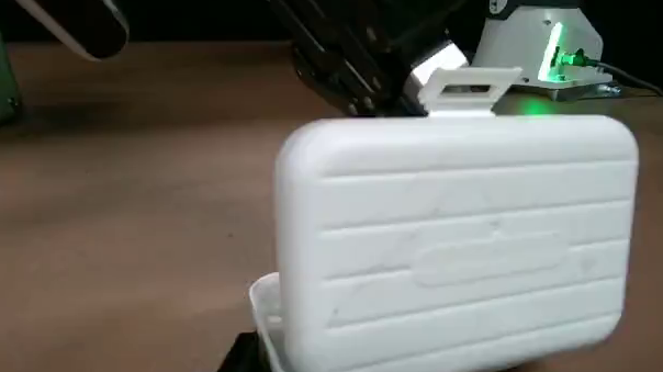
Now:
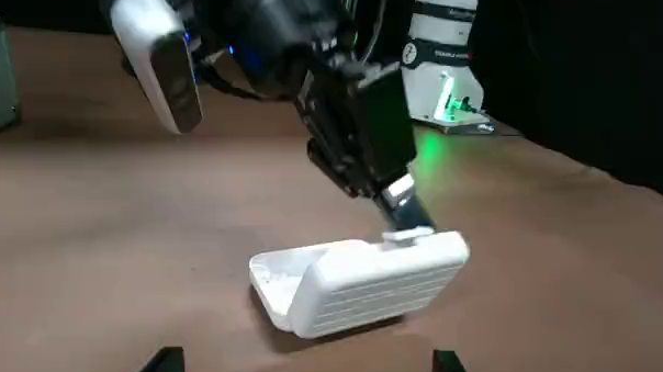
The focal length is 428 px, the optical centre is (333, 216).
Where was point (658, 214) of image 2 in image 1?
out of view
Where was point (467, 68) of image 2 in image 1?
[578, 10]
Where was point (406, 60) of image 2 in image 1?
[494, 10]
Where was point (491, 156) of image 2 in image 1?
[627, 119]
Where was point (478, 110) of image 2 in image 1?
[596, 63]
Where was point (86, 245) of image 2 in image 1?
[17, 264]
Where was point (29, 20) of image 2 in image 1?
hidden
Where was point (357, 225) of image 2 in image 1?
hidden
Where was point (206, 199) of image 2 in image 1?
[219, 191]
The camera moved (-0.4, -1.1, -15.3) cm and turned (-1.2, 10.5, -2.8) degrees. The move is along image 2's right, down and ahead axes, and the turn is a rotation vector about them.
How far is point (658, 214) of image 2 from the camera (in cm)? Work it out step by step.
Same point in image 1: out of view, so can't triangulate
Estimated depth ~ 59.3 cm
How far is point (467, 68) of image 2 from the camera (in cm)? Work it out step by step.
Same point in image 1: (578, 10)
Lens distortion: small
Corrected for the turn = (578, 10) rotated by (1.2, -10.5, 2.8) degrees = (493, 26)
Shift in y = 26 - 68 = -42 px
Pixels from centre = 26 - 216 = -190 px
Depth = (focal length * move down - pixels from centre * move ahead) / shift = (428 * (-1.1) - (-190) * (-15.3)) / (-42) = (-470.8 - 2907) / (-42) = -3377.8 / (-42) = 80.4 cm
